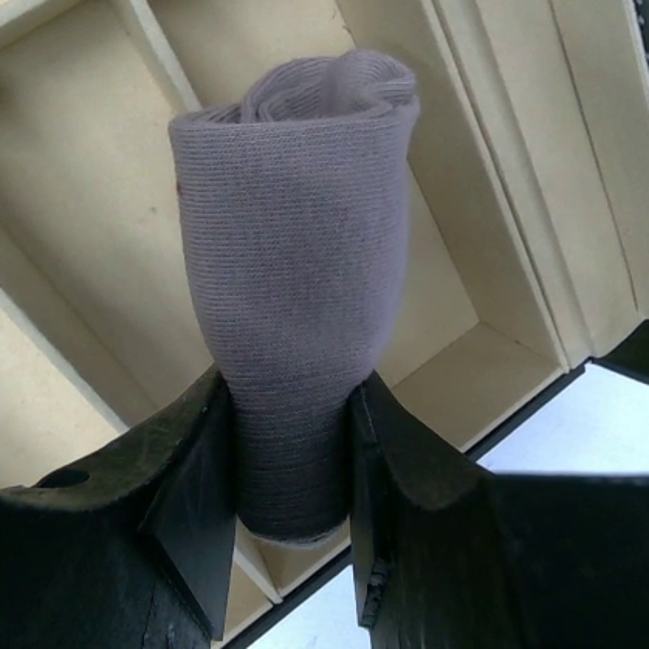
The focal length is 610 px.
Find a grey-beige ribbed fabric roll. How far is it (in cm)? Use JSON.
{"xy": [291, 174], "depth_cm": 9.8}
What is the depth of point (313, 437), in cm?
11.6
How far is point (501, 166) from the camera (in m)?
0.160
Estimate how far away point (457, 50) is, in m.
0.145
